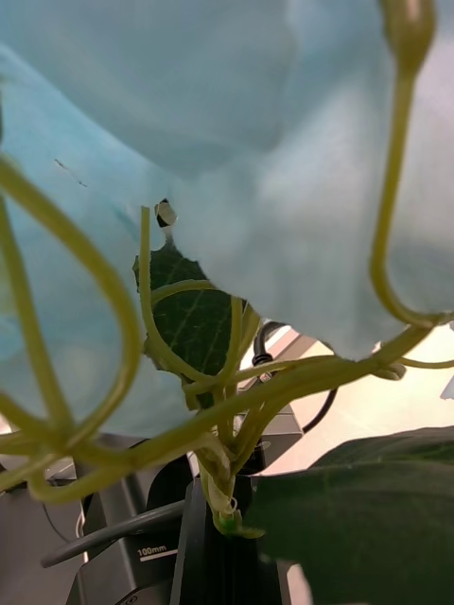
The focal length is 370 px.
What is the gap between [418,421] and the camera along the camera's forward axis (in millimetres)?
382

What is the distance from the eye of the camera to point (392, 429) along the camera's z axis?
1.291ft

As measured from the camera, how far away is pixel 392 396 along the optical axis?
415mm

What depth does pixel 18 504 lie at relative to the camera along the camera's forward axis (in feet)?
6.707

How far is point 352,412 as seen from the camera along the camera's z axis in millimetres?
433

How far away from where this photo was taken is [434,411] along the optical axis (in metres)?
0.378

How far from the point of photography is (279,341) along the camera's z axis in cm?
52.7

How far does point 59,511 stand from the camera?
5.914 ft
